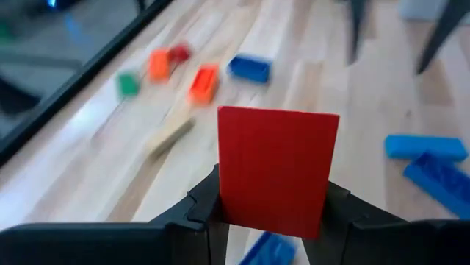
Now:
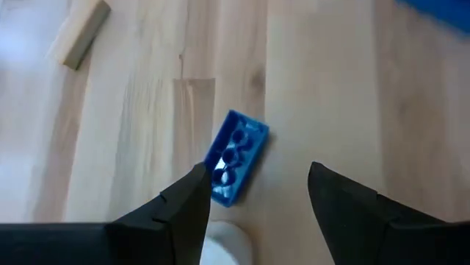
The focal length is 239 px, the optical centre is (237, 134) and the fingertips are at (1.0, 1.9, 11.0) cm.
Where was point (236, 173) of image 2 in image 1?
out of view
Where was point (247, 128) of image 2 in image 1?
[279, 248]
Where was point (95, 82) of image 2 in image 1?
[165, 172]
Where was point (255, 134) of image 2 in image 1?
[285, 255]
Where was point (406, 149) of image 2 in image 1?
out of view
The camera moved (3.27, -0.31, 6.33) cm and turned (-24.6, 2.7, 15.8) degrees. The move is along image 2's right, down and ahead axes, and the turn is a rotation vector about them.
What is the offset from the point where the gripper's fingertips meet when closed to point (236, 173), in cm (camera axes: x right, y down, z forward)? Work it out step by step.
Match in image 1: out of view, so can't triangulate
Estimated depth ≈ 16.9 cm
Right of the camera = (x - centre x) × depth / focal length = (236 - 237) × 16.9 / 239 = -0.1 cm
Down from the camera = (y - centre y) × depth / focal length = (173 - 134) × 16.9 / 239 = 2.8 cm
Offset = (right, down, depth) - fingertips = (-0.1, 2.8, 16.9) - (1.0, 1.9, 11.0) = (-1.1, 0.9, 5.9) cm
Between the fingers? no
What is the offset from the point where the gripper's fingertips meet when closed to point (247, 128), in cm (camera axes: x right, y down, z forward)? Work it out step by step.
Match in image 1: (279, 248)
Lens distortion: small
Without the rotation = (279, 248) rotated by (24.6, -2.7, -15.8) degrees = (277, 126)
Disparity in x = 277 - 247 = 30 px
Pixels from centre = 277 - 237 = 40 px
Depth = (focal length × move right - pixels from centre × move ahead) / disparity = (239 × 3.27 - 40 × 6.33) / 30 = (781.53 - 253.2) / 30 = 528.33 / 30 = 17.6 cm
Right of the camera = (x - centre x) × depth / focal length = (247 - 237) × 17.6 / 239 = 0.7 cm
Down from the camera = (y - centre y) × depth / focal length = (128 - 134) × 17.6 / 239 = -0.4 cm
Offset = (right, down, depth) - fingertips = (0.7, -0.4, 17.6) - (1.0, 1.9, 11.0) = (-0.3, -2.3, 6.6) cm
Between the fingers? no
